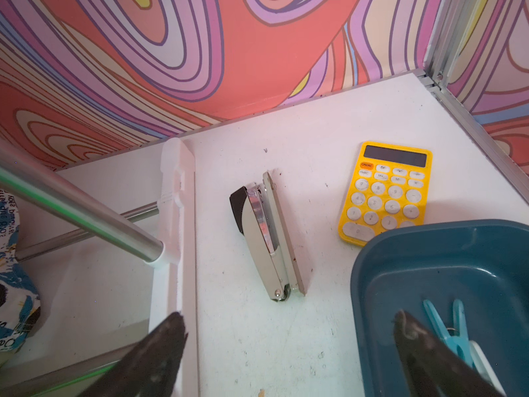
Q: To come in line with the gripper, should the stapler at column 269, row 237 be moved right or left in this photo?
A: right
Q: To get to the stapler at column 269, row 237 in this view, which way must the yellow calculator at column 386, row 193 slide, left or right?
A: left
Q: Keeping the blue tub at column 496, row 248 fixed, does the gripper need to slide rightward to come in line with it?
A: Yes.
